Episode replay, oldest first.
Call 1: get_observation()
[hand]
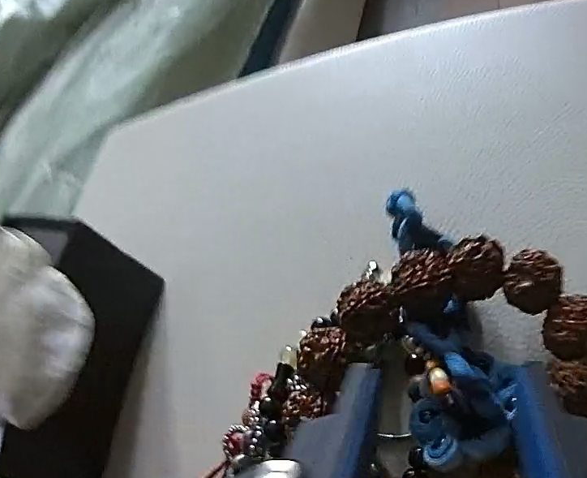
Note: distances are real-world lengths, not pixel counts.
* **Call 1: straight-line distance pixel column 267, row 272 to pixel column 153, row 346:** 7 centimeters
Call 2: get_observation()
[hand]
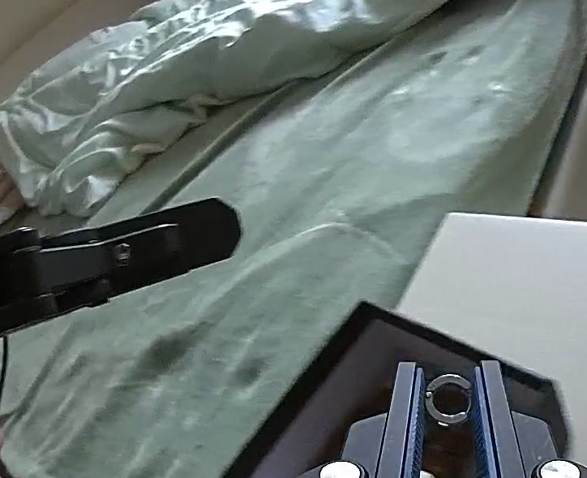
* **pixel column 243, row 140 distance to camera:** 63 centimeters
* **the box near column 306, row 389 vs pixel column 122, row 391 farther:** pixel column 122, row 391
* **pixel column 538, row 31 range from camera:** 49 centimeters
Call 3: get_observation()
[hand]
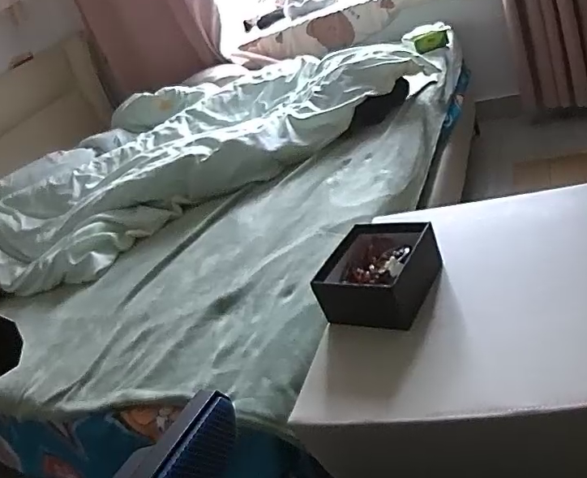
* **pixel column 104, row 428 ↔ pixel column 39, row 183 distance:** 110 centimeters
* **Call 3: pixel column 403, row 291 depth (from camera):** 49 centimeters
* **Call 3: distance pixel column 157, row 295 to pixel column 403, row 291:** 48 centimeters
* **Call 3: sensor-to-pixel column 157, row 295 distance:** 83 centimeters
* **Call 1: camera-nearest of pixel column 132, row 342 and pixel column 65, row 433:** pixel column 65, row 433
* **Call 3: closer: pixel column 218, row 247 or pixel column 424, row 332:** pixel column 424, row 332
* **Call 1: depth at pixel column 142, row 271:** 24 centimeters
